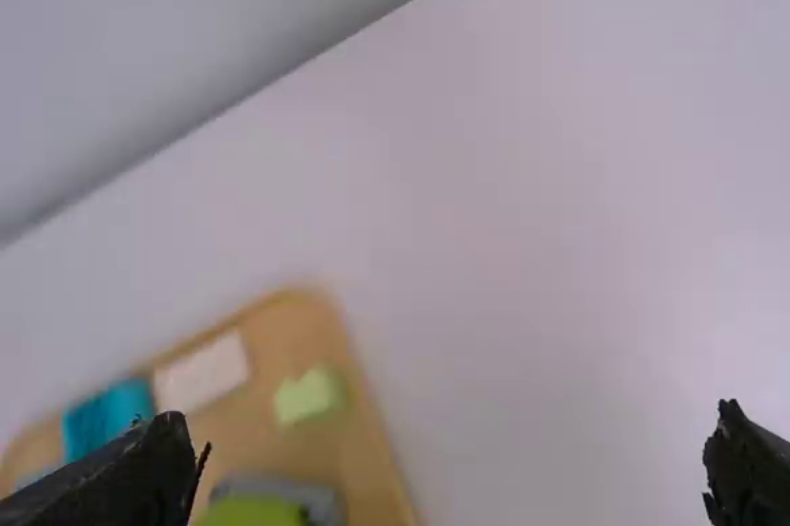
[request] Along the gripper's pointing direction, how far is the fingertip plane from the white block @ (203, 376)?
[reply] 19.9 cm
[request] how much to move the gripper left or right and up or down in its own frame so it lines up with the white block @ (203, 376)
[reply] left: 15.6 cm, then down: 14.8 cm
